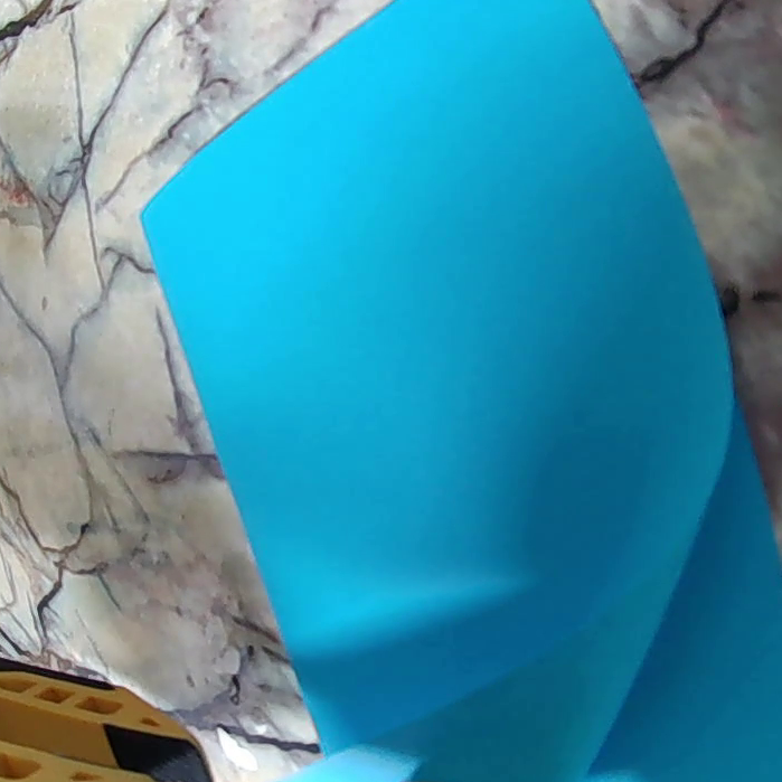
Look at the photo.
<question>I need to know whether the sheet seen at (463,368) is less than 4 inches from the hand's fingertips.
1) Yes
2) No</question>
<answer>1</answer>
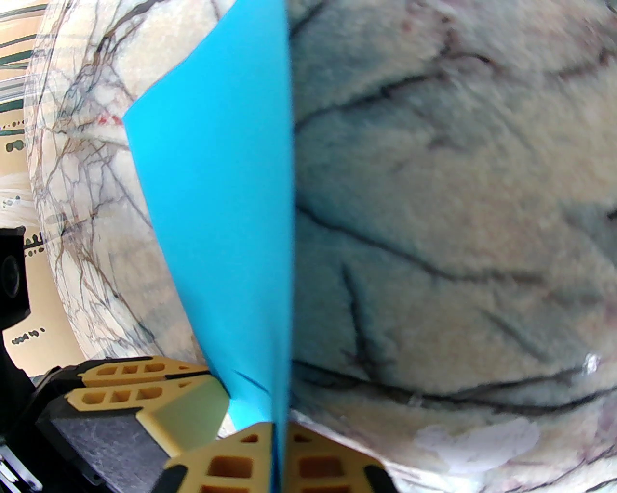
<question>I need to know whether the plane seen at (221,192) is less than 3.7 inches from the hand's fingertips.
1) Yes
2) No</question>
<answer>1</answer>
